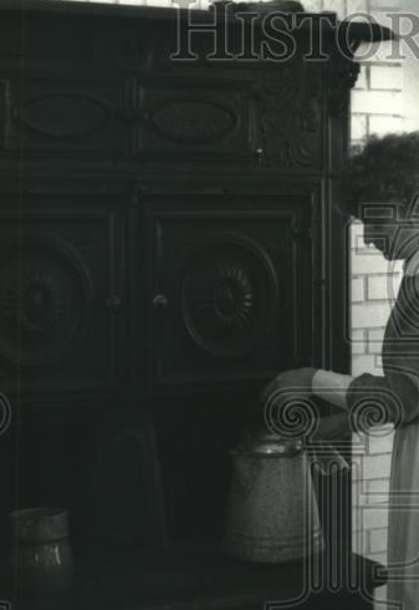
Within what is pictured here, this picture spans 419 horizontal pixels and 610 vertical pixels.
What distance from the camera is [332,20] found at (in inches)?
116

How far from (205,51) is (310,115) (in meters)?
0.29

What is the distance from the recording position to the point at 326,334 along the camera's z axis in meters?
2.97

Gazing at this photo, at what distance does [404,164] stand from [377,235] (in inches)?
7.1

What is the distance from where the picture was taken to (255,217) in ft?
9.68

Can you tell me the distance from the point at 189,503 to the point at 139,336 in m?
0.41

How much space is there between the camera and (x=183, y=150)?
2922 mm

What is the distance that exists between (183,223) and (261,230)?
19 cm

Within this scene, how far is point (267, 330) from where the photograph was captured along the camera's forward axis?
293 centimetres

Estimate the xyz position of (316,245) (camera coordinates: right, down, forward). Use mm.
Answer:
(260, -142, 3012)

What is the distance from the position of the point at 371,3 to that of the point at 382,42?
0.13 metres

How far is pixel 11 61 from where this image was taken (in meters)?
2.78

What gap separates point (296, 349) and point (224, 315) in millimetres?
191

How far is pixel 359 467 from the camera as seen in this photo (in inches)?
117

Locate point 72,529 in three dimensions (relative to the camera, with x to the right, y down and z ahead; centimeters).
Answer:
(-32, 52, 282)

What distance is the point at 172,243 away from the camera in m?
2.89

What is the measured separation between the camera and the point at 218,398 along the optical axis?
9.58 feet

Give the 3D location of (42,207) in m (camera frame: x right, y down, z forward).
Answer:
(-0.37, -0.21, 2.79)
